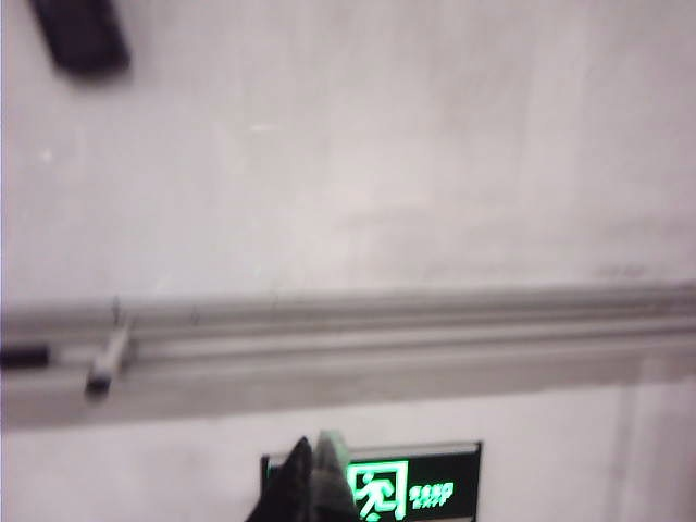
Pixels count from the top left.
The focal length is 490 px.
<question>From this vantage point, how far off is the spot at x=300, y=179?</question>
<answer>422 mm</answer>
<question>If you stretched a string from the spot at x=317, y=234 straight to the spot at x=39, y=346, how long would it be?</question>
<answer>245 mm</answer>
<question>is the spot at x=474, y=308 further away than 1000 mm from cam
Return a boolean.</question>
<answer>false</answer>
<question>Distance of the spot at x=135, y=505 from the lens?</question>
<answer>467 mm</answer>
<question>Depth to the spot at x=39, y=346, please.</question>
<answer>407 mm</answer>
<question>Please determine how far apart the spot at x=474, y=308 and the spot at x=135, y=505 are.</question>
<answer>370 mm</answer>
